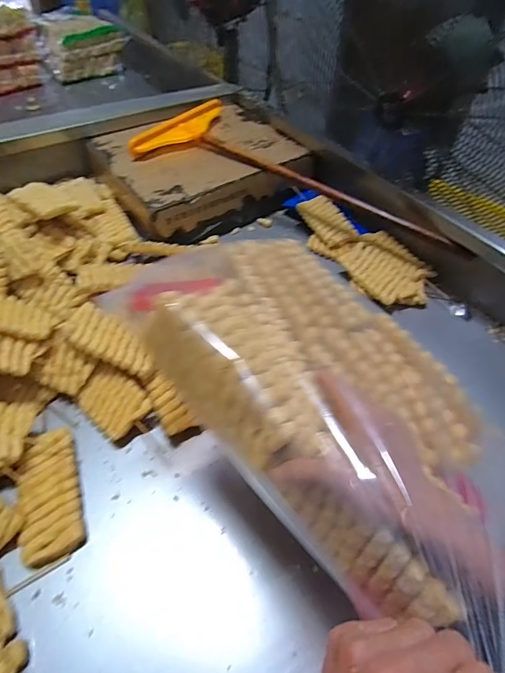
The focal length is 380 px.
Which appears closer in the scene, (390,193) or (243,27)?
(390,193)

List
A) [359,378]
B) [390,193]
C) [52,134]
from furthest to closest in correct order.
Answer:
[52,134] > [390,193] > [359,378]

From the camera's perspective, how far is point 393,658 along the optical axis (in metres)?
0.176

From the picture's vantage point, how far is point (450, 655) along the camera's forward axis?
0.177 meters

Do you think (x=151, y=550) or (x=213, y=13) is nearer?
(x=151, y=550)

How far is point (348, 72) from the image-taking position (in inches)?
32.55

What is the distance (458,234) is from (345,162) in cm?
30.2

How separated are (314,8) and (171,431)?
0.907 metres

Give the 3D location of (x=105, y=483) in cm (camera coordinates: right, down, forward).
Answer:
(-19.7, 19.8, 51.4)

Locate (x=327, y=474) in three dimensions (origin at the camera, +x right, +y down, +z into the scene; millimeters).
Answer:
(57, 105, 291)

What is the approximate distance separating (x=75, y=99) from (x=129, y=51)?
0.292 meters

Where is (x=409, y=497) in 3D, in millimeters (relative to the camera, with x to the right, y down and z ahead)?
(103, 106, 250)

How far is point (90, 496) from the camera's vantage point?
50.1cm

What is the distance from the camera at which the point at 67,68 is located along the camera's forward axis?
1501mm

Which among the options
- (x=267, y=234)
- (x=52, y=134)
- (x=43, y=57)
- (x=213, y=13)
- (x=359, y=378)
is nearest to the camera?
(x=359, y=378)

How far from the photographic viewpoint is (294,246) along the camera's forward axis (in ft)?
1.566

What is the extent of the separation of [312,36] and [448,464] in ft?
3.086

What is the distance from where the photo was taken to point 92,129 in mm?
1011

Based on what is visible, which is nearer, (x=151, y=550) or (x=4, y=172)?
(x=151, y=550)

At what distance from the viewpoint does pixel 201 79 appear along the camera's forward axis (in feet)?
4.187

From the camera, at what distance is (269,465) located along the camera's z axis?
1.028 feet

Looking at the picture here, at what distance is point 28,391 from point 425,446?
0.550m

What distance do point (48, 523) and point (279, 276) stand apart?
1.318 ft
